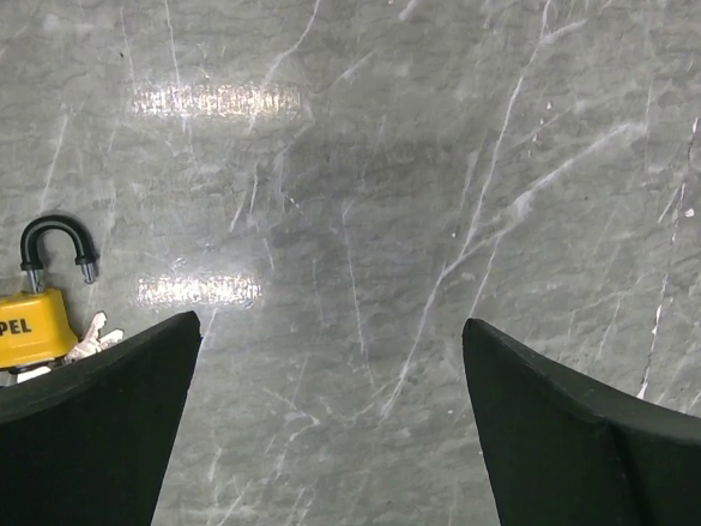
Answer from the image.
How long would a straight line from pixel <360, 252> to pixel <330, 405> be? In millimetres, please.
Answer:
That's roughly 106 mm.
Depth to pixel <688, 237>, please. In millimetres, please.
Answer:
Its depth is about 316 mm.
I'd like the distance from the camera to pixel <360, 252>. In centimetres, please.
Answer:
Its depth is about 28.6 cm.
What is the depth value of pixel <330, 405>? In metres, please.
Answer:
Estimated at 0.311 m.
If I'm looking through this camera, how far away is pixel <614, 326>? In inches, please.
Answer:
Its depth is about 12.8 in.
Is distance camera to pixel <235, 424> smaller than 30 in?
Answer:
yes
